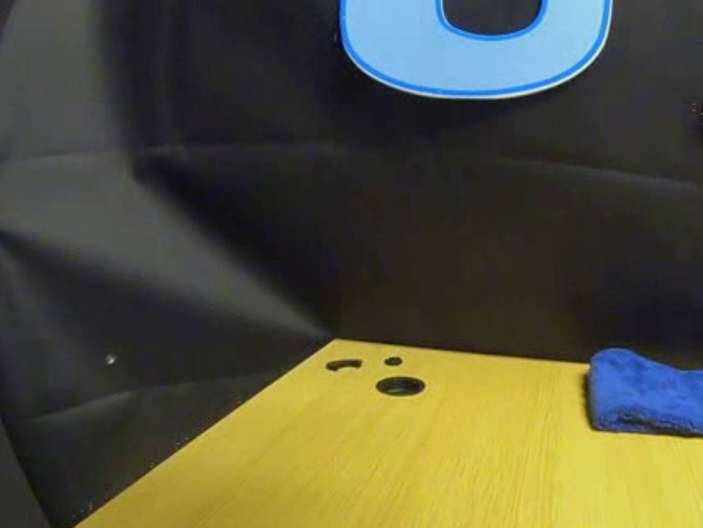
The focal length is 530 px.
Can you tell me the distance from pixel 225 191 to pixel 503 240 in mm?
372

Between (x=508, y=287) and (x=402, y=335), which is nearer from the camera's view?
(x=508, y=287)

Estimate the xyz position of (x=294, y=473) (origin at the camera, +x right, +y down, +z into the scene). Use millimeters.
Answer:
(-57, 193, 416)

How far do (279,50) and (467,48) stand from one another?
0.754 feet

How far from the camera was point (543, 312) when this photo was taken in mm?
628

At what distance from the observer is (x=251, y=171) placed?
68.0cm

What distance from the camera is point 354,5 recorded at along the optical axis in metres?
0.553

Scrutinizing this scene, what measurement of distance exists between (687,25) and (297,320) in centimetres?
66.3

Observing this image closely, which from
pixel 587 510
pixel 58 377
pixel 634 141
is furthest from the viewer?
pixel 58 377

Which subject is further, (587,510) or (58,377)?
(58,377)

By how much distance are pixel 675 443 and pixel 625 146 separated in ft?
1.201

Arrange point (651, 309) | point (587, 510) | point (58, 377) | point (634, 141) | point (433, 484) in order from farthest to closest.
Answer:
point (58, 377) → point (651, 309) → point (634, 141) → point (433, 484) → point (587, 510)

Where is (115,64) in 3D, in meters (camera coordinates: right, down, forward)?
(-0.365, -0.331, 0.665)

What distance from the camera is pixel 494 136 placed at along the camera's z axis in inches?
22.29

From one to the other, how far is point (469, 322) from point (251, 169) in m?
0.365

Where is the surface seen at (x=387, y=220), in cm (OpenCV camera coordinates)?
(4.2, -6.0, 65.4)

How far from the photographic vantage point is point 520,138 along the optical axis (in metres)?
0.556

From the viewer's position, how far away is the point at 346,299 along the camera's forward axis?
72.4cm

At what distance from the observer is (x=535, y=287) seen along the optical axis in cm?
62.1

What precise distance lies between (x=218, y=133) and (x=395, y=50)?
0.849ft

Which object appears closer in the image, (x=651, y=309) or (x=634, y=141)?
(x=634, y=141)

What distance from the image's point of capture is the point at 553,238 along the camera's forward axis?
0.586m

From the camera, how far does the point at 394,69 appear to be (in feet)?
1.839
